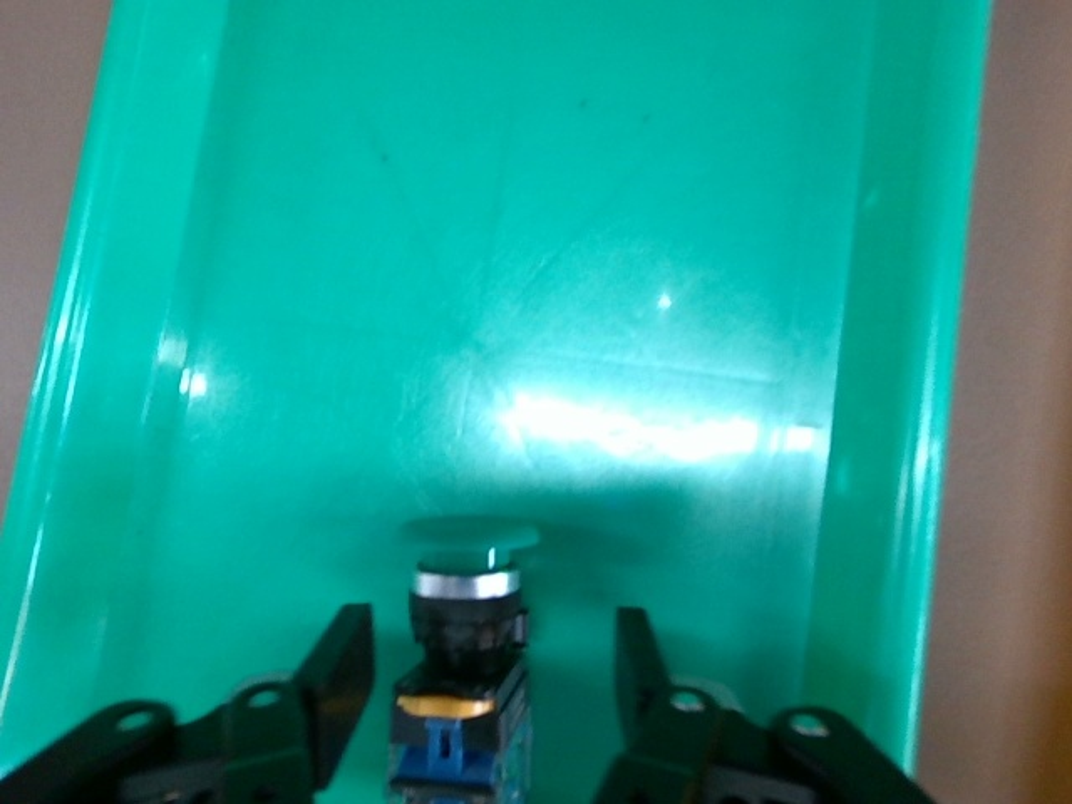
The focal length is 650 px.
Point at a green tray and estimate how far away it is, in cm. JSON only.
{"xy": [600, 272], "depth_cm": 19.5}
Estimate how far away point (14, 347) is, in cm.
22.2
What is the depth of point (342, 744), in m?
0.136
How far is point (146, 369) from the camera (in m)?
0.209
